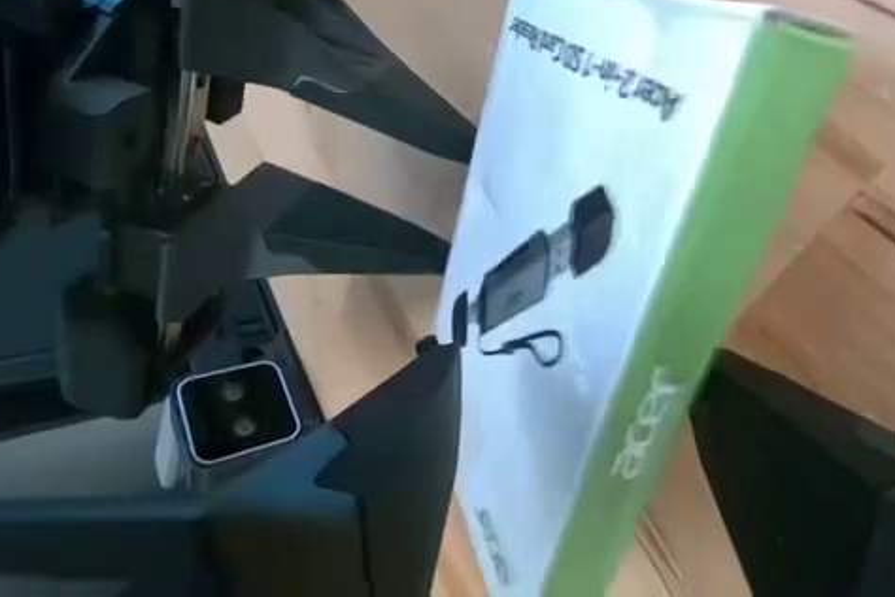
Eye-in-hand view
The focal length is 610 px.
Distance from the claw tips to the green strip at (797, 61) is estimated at 0.061 metres.
